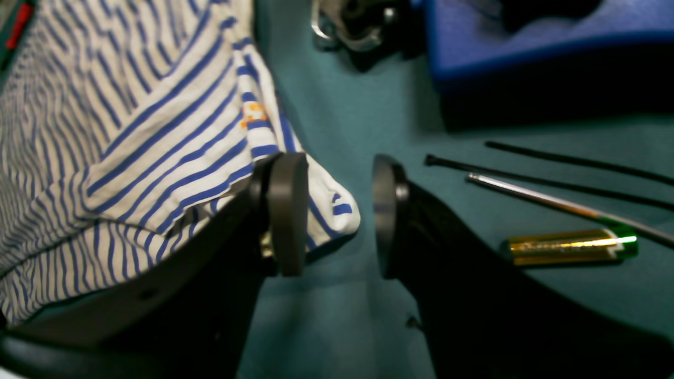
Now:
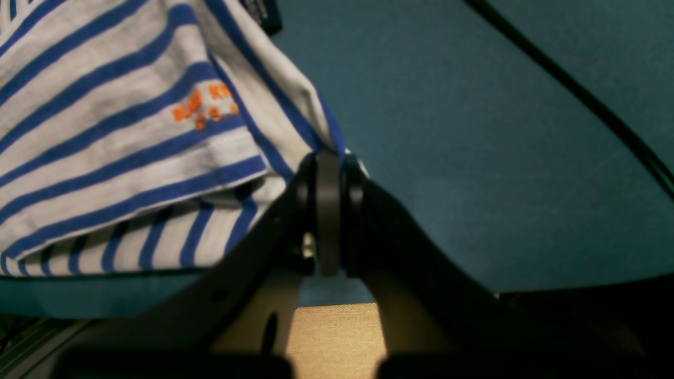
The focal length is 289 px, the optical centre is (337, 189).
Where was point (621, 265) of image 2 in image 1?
out of view
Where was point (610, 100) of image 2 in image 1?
out of view
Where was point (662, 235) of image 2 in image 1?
out of view
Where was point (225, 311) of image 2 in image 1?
on the gripper
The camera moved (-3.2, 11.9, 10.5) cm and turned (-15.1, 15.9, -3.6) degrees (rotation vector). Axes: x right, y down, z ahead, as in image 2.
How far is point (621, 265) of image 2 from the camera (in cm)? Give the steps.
In image 1: out of view, so can't triangulate
Depth ≈ 12.0 cm
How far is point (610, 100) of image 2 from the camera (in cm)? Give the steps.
In image 1: out of view, so can't triangulate
Depth ≈ 10.5 cm
